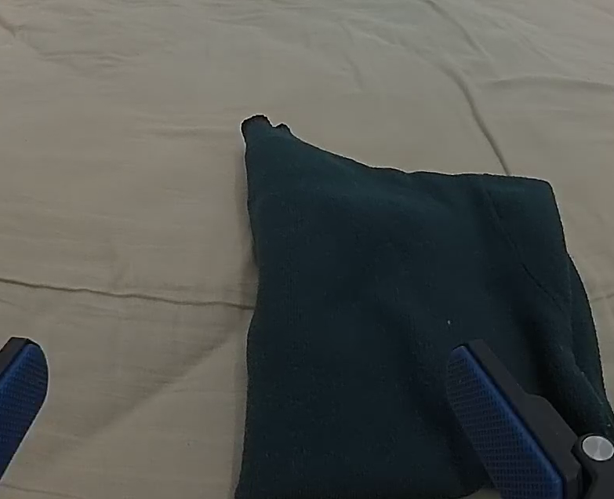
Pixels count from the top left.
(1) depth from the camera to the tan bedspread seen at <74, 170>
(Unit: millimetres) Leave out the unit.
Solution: 401
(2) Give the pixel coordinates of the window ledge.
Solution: Not in view
